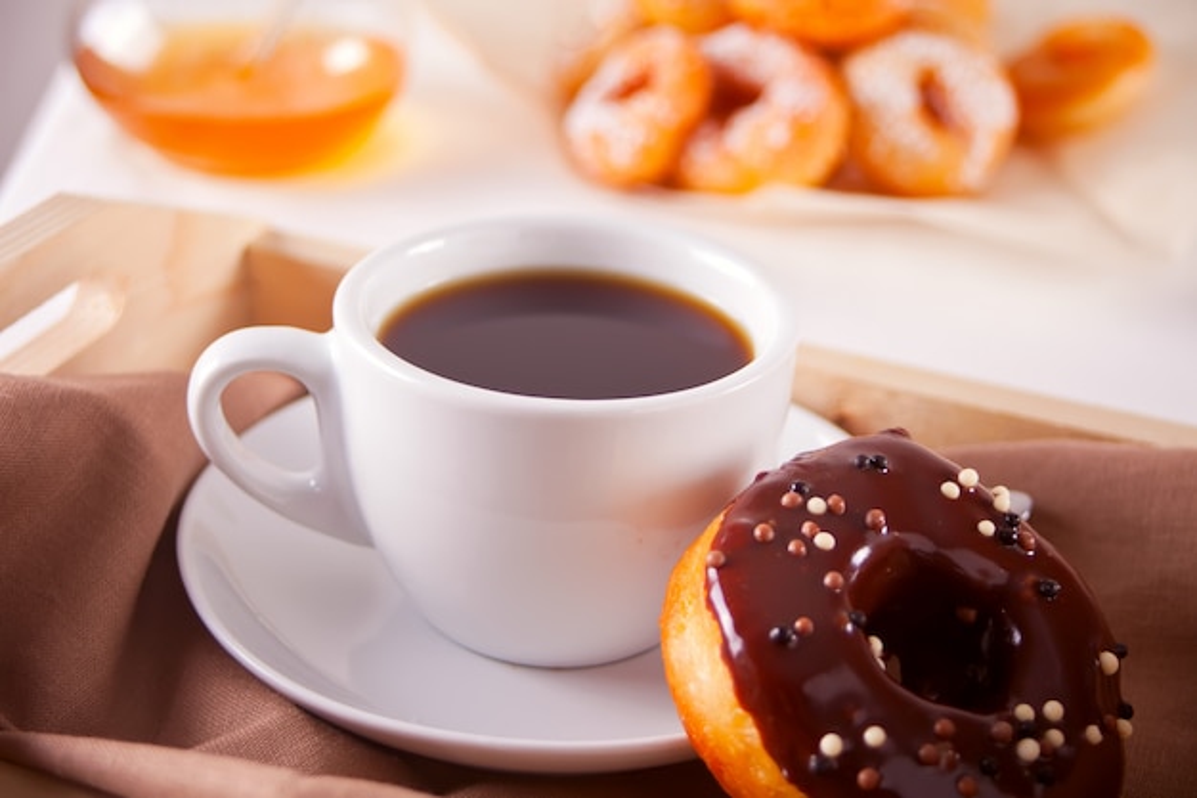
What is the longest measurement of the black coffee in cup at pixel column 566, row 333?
around 3 in

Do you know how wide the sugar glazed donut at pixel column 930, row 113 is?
around 2 in

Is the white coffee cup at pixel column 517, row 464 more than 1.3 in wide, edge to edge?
yes

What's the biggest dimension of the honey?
around 4 in

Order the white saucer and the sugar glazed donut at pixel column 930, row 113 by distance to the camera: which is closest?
the white saucer

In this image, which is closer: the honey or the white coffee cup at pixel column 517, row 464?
the white coffee cup

